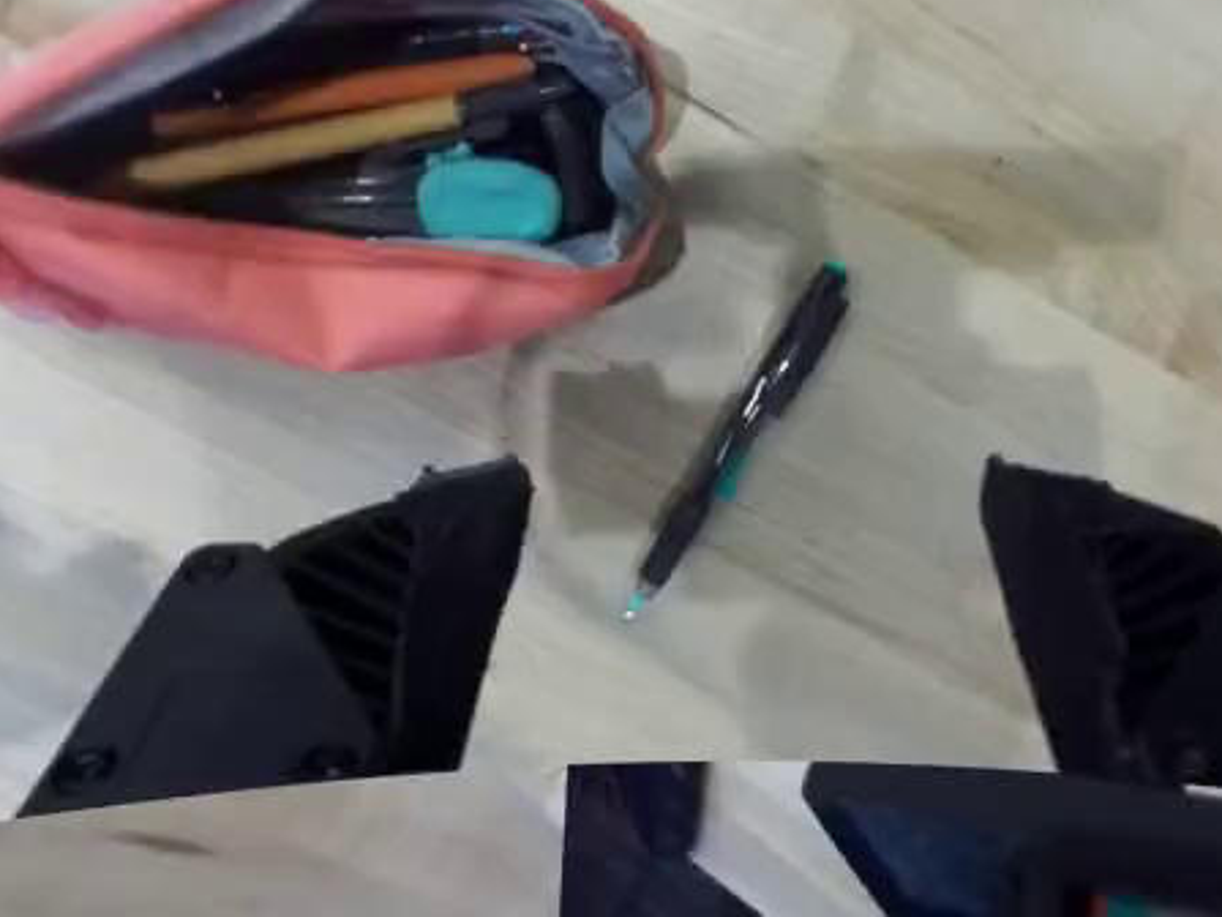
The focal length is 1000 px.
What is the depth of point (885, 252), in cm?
34.2
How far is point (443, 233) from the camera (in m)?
0.299
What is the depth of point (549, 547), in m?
0.357
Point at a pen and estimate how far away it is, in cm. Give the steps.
Location: (743, 438)
Edges: (625, 614), (846, 273)
Size in pixels = √((846 − 625)² + (614 − 273)²) = 406 px
True size ≈ 14.6 cm
Depth = focal length × true size ÷ size in pixels = 1000 × 14.6 ÷ 406 = 36.0 cm
